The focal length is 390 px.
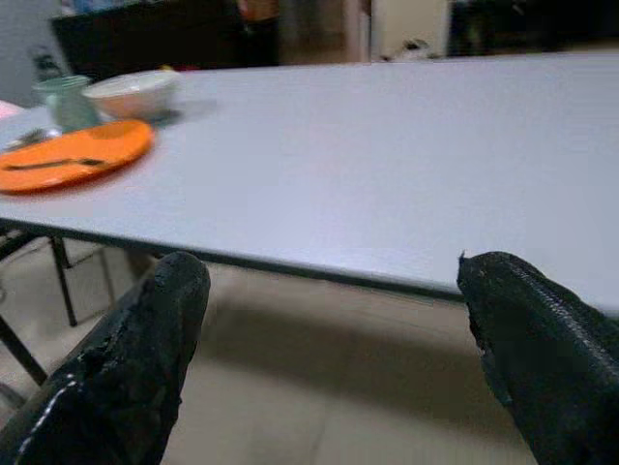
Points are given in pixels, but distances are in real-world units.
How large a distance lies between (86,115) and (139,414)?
2.444 feet

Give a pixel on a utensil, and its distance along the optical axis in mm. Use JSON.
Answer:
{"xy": [50, 164], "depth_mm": 531}

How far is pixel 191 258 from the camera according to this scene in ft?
0.323

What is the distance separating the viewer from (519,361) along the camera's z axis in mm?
77

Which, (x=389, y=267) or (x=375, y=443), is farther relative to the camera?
(x=375, y=443)

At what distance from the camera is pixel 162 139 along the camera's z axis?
2.011 feet

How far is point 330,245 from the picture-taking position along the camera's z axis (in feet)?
1.124

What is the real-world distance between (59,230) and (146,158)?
0.162m

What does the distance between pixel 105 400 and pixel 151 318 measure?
0.055 ft

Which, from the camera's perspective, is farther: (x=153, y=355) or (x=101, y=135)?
(x=101, y=135)

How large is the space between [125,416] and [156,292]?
24 millimetres

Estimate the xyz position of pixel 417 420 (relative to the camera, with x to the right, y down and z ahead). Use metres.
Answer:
(0.248, 0.428, 0.889)

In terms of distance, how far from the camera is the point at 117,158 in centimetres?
52.9

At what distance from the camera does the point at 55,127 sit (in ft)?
2.361

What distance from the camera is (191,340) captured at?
0.088 metres

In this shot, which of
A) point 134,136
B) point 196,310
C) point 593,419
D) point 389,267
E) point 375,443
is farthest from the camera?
point 375,443

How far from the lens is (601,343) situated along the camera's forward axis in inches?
2.46

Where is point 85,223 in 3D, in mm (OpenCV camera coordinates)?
(-235, -8, 418)
